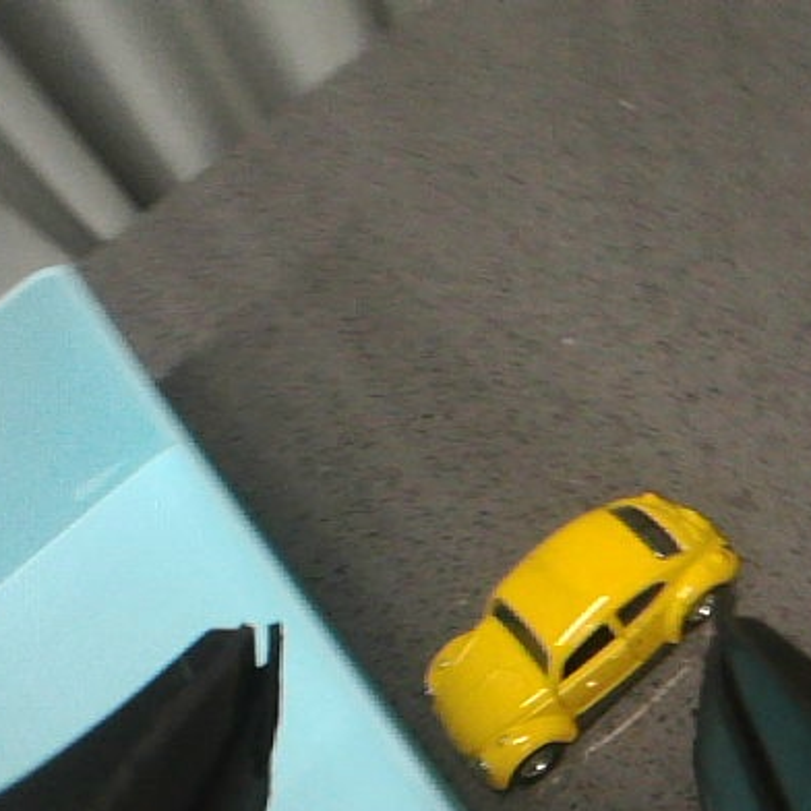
Operator: the yellow beetle near (638, 569) how wide
Use a full sentence.
Robot: Side to side, the width of the yellow beetle near (638, 569) is about 1.8 in.
Operator: Need depth of the yellow beetle near (638, 569) from the camera. Use a full sentence.
Robot: The range from the camera to the yellow beetle near (638, 569) is 11.6 in.
